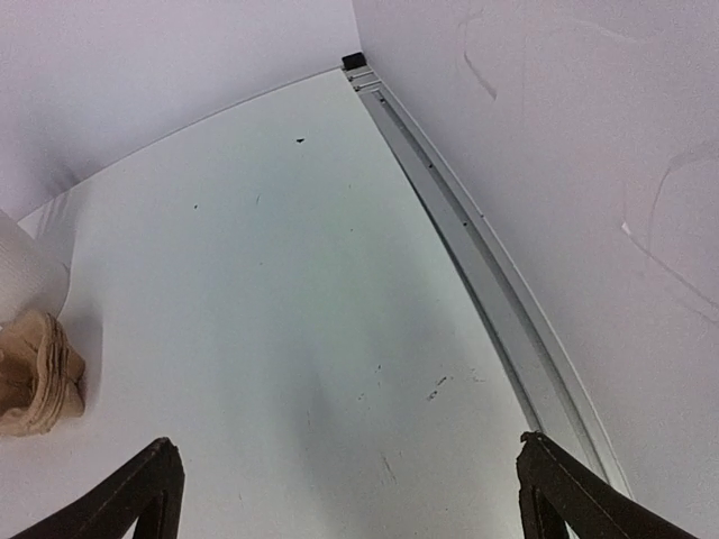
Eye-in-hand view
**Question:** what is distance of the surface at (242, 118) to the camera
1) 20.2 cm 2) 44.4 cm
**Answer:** 2) 44.4 cm

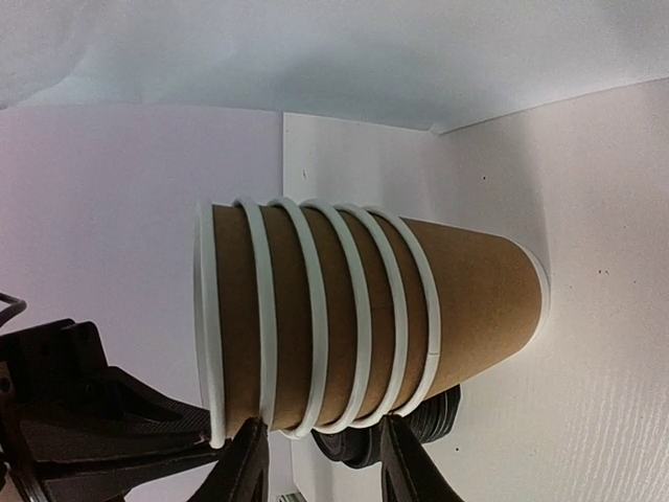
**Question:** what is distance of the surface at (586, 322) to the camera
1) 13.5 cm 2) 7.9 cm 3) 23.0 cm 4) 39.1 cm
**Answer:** 1) 13.5 cm

